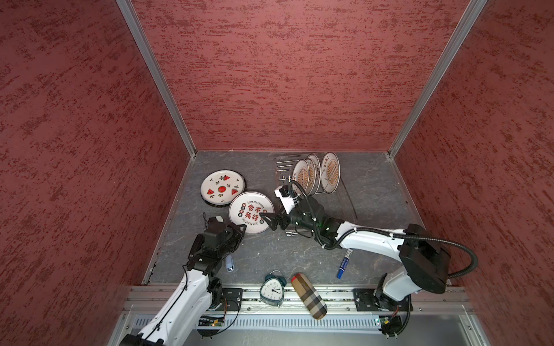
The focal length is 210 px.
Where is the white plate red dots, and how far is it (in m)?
(311, 156), 1.015 m
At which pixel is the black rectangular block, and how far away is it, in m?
(193, 256), 0.643 m
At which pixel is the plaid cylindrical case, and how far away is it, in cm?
(318, 309), 70.5 cm
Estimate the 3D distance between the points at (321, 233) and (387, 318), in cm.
43.3
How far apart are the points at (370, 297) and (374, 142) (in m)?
0.82
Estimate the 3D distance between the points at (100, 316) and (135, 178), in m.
0.44
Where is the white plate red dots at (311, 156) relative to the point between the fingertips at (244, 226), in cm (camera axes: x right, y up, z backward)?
29.6, 29.6, -15.6
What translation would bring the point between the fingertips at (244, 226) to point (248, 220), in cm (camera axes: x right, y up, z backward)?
1.3, 1.9, -2.2
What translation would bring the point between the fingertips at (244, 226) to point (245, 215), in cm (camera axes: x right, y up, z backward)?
-0.1, 3.7, -2.6
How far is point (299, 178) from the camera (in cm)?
103.3
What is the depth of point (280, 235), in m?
0.91
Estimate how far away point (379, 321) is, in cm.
71.8
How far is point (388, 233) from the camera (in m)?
0.51
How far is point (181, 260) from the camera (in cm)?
84.2
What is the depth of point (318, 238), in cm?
61.9
